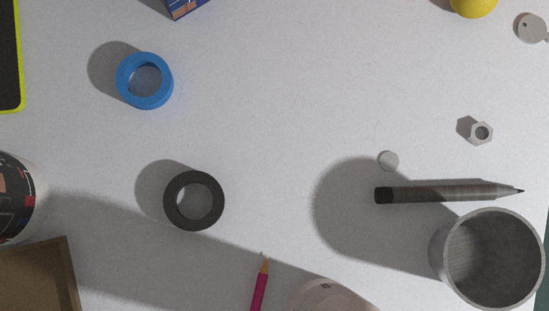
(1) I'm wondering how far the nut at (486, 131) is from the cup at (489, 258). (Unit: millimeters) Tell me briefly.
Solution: ~112 mm
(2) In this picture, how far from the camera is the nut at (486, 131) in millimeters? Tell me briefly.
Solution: Estimated at 544 mm.
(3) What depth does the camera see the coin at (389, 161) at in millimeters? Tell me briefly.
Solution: Maybe 541 mm.
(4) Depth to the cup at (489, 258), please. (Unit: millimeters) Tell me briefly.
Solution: It's 531 mm away.
